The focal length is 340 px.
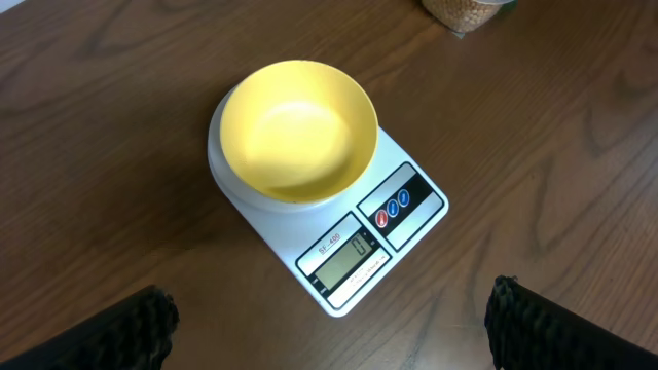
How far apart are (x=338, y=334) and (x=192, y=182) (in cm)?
19.4

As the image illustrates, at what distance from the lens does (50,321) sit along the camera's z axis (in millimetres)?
273

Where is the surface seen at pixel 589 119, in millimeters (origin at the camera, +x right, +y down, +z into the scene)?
(292, -74, 374)

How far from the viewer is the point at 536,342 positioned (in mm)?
78

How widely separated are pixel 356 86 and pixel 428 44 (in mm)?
177

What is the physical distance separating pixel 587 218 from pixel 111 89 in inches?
19.94

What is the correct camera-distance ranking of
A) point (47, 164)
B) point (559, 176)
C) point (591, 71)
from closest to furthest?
point (47, 164)
point (559, 176)
point (591, 71)

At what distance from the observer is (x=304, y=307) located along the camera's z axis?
0.956ft

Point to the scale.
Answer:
[396, 220]

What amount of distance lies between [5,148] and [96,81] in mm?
102

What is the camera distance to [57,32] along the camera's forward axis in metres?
0.359

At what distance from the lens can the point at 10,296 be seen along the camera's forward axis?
10.91 inches

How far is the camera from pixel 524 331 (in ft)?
0.269

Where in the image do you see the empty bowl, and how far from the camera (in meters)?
(299, 127), 0.298 meters

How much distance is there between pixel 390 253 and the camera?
0.973 ft

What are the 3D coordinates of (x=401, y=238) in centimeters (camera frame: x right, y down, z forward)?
(6.3, 4.8, 30.1)

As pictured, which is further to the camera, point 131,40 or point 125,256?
point 131,40

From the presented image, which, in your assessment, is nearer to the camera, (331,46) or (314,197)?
(314,197)

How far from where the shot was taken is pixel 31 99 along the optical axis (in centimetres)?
33.3
